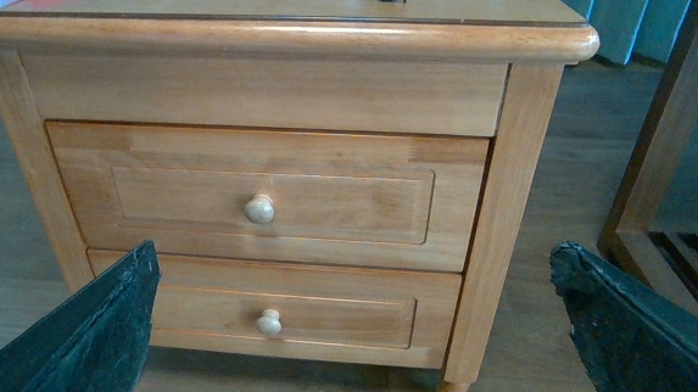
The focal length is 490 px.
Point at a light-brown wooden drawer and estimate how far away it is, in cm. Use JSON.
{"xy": [334, 95], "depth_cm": 37.0}
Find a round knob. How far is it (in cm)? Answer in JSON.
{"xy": [261, 211], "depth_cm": 41.8}
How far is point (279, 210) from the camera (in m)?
0.44
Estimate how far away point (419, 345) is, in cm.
52.1
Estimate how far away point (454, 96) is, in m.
0.36
